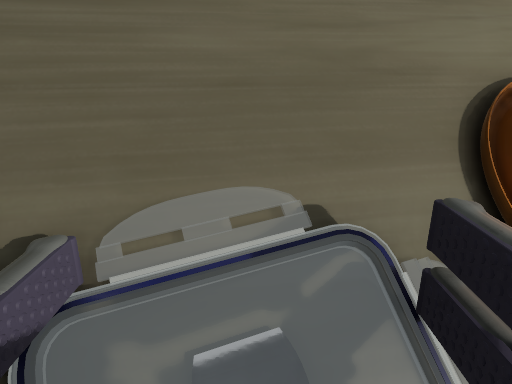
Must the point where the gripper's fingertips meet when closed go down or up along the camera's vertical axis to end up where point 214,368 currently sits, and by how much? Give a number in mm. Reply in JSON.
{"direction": "down", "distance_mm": 36}

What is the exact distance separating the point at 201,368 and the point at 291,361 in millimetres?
31

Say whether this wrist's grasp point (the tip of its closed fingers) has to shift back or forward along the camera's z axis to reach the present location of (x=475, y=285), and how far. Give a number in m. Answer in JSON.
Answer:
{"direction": "back", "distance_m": 0.029}

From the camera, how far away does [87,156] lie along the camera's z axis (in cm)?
15.6

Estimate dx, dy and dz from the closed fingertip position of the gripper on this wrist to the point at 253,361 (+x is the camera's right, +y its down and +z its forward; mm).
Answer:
(0, 35, -4)

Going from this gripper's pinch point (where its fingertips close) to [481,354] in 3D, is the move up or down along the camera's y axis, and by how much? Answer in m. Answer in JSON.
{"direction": "down", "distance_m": 0.020}

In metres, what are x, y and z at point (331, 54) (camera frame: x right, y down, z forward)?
(0.043, -0.079, 0.208)

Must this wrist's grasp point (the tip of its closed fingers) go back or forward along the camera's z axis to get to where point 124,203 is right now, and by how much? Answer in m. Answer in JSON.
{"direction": "forward", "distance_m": 0.020}

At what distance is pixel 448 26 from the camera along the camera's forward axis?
0.776 feet

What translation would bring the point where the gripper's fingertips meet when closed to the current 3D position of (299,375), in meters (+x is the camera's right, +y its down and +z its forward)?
(0.016, 0.040, -0.004)

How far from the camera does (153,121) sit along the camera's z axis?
169 mm

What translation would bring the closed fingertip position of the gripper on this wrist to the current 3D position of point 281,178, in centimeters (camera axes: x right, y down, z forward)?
(1.3, -2.9, 3.7)

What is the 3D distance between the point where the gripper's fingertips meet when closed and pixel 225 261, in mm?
13

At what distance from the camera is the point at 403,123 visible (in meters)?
0.192

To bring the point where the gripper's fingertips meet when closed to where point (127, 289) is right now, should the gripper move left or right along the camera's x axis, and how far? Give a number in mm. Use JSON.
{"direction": "left", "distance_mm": 44}

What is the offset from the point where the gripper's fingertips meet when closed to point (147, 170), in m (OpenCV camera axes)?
(-0.046, -0.032, 0.029)

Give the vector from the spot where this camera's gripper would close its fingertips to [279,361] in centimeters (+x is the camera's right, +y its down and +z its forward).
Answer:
(0.9, 3.5, -0.3)

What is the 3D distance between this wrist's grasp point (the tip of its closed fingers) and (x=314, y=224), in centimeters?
4.0
